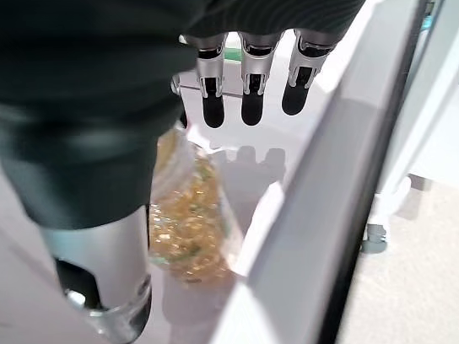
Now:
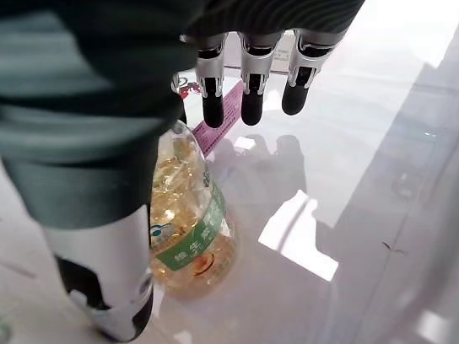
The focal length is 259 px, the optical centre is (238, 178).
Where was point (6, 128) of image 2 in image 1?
on the gripper
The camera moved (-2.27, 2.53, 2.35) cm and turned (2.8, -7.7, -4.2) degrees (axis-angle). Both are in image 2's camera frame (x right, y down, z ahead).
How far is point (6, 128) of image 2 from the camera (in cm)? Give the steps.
Same point in image 1: it moves with the camera, so can't triangulate
Estimated depth ≈ 4.7 cm
